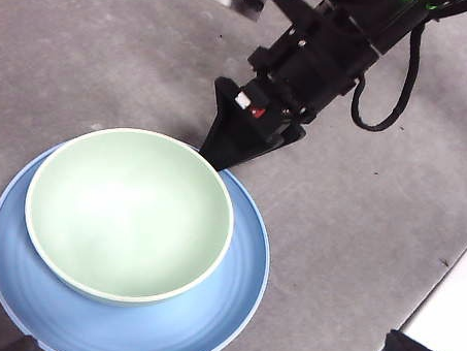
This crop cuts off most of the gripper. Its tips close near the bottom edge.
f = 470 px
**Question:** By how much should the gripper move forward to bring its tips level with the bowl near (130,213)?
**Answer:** 25.1 cm

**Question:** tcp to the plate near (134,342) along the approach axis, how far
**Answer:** 17.1 cm

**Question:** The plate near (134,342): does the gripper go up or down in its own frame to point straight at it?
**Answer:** Down

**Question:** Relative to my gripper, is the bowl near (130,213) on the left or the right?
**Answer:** Left

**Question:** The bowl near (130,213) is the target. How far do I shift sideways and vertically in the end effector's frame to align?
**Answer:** 6.8 cm to the left, 4.4 cm down

